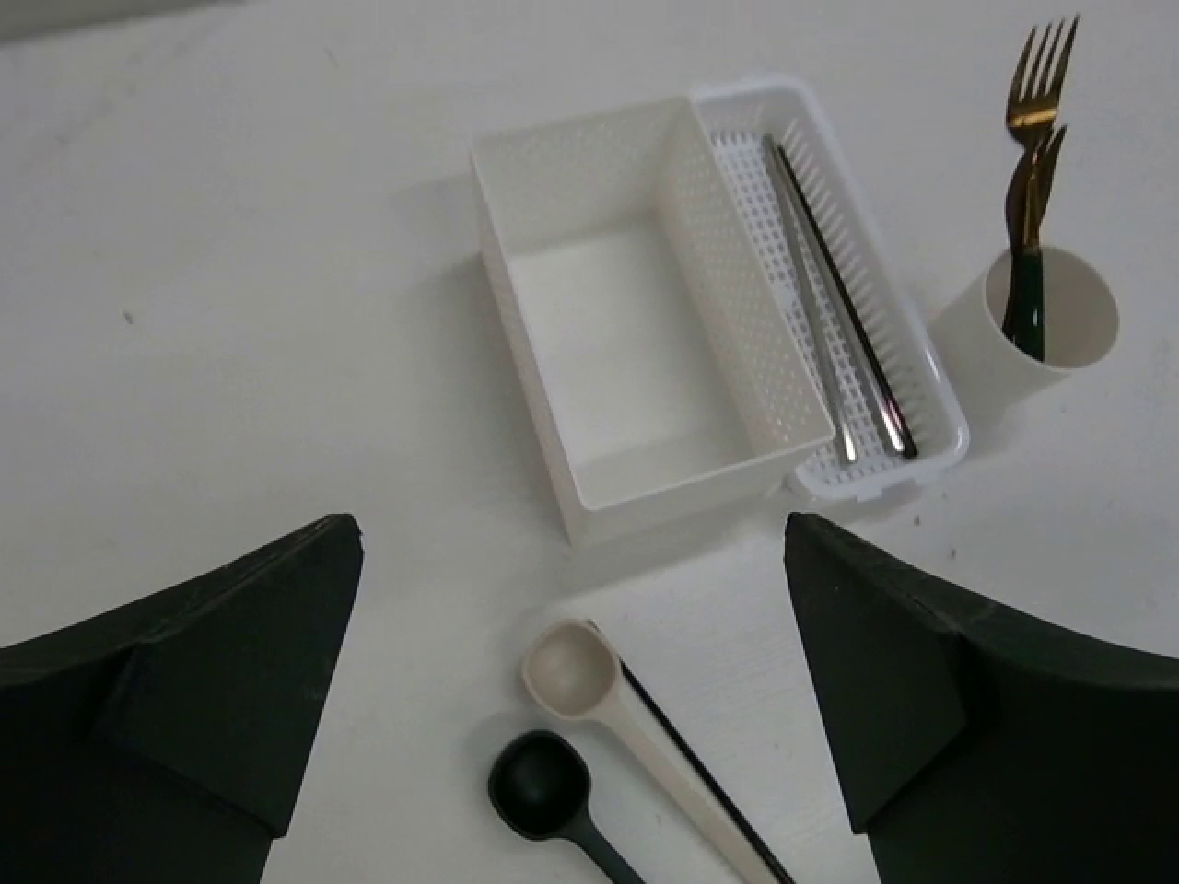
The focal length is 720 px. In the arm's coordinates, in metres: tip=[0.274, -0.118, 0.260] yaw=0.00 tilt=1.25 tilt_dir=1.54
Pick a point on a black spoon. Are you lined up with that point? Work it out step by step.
Black spoon: at (538, 783)
Where the gripper would land if lowered vertically: (552, 643)
Gap right in the image: about -0.005 m
Gap up in the image: about -0.065 m
Image right, in the arm's axes = (cos(yaw), sin(yaw)) = (cos(0.00), sin(0.00)) = (1.000, 0.000)
Image up, in the arm's axes = (-sin(yaw), cos(yaw)) = (0.000, 1.000)
Move = gap right * image right + gap up * image up = -0.005 * (1.000, 0.000) + (-0.065) * (0.000, 1.000) = (-0.005, -0.065) m
Goal = tip + move = (0.274, -0.118) + (-0.005, -0.065) = (0.269, -0.183) m
Distance to move = sqrt((-0.005)^2 + (-0.065)^2) = 0.065 m
Lined up (within 0.02 m)? 0.065 >= 0.02, so no
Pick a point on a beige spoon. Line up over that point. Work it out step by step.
Beige spoon: at (571, 663)
Where the gripper would land if lowered vertically: (552, 643)
Gap right in the image: about 0.011 m
Gap up in the image: about -0.009 m
Image right, in the arm's axes = (cos(yaw), sin(yaw)) = (cos(0.00), sin(0.00)) = (1.000, 0.000)
Image up, in the arm's axes = (-sin(yaw), cos(yaw)) = (0.000, 1.000)
Move = gap right * image right + gap up * image up = 0.011 * (1.000, 0.000) + (-0.009) * (0.000, 1.000) = (0.011, -0.009) m
Goal = tip + move = (0.274, -0.118) + (0.011, -0.009) = (0.285, -0.127) m
Distance to move = sqrt(0.011^2 + (-0.009)^2) = 0.014 m
Lined up before moving (within 0.02 m)? 0.014 < 0.02, so yes
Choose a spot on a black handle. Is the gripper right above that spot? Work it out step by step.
Black handle: at (583, 833)
Where the gripper would land if lowered vertically: (552, 643)
Gap right in the image: about 0.016 m
Gap up in the image: about -0.086 m
Image right, in the arm's axes = (cos(yaw), sin(yaw)) = (cos(0.00), sin(0.00)) = (1.000, 0.000)
Image up, in the arm's axes = (-sin(yaw), cos(yaw)) = (0.000, 1.000)
Move = gap right * image right + gap up * image up = 0.016 * (1.000, 0.000) + (-0.086) * (0.000, 1.000) = (0.016, -0.086) m
Goal = tip + move = (0.274, -0.118) + (0.016, -0.086) = (0.290, -0.204) m
Distance to move = sqrt(0.016^2 + (-0.086)^2) = 0.087 m
Lined up (within 0.02 m)? 0.087 >= 0.02, so no
